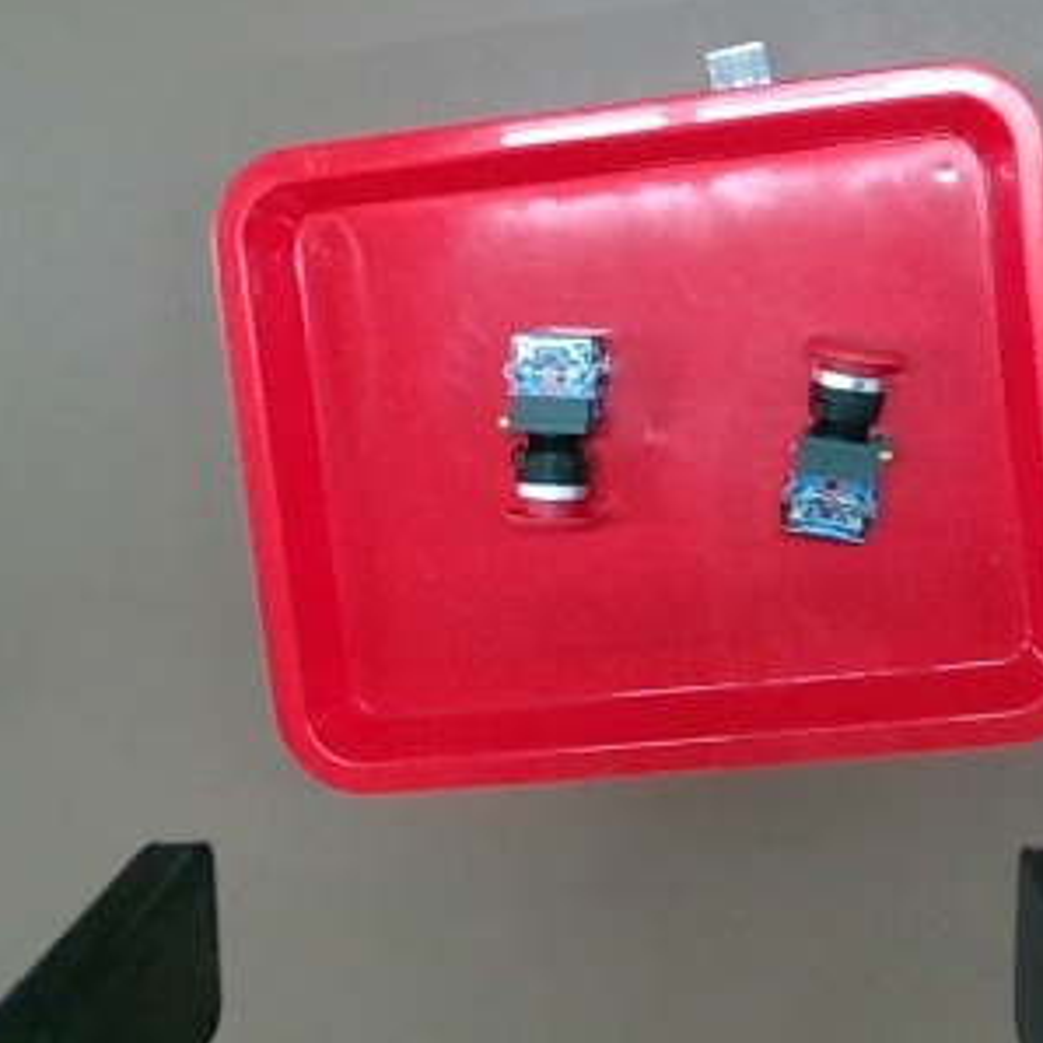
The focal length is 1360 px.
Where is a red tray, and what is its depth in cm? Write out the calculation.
Pixel: (460, 645)
Endpoints: (622, 107), (695, 764)
Apparent size = sqrt((695 - 622)^2 + (764 - 107)^2) = 661 px
Physical size ≈ 26.7 cm
Distance = focal length * physical size / apparent size = 1360 * 26.7 / 661 = 54.9 cm
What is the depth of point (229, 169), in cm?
57.9
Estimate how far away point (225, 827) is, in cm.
60.8
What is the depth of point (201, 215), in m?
0.582
